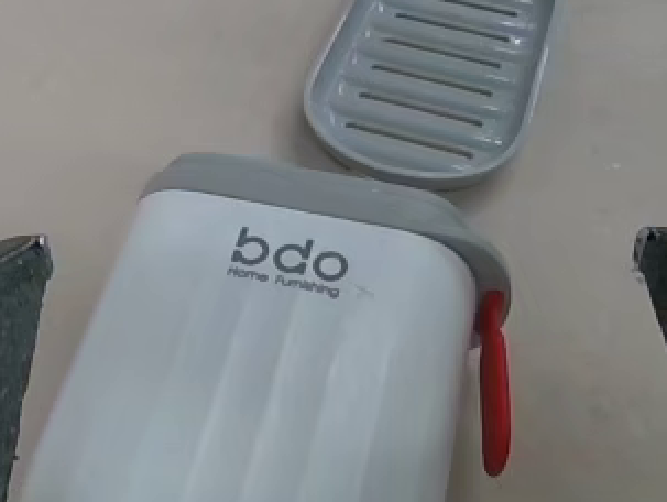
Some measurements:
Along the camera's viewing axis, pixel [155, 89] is 23 cm out.
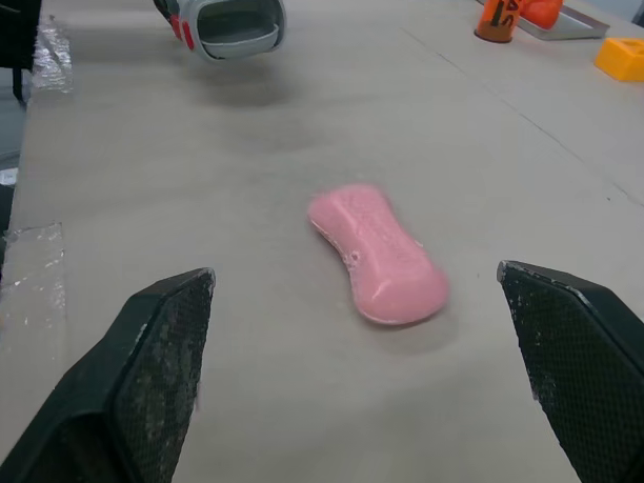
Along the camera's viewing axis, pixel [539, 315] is 8 cm out.
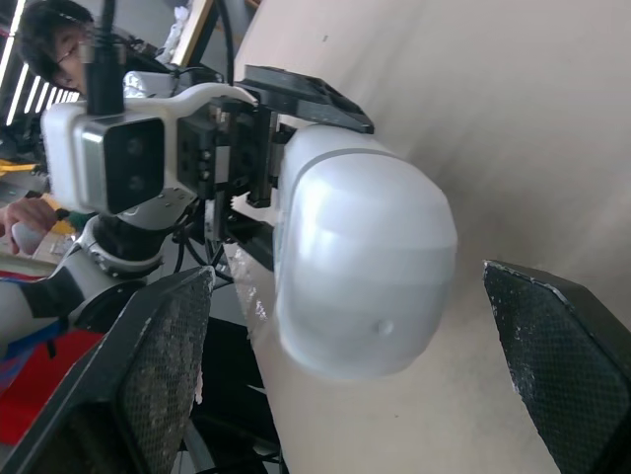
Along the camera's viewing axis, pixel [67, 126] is 16 cm out.
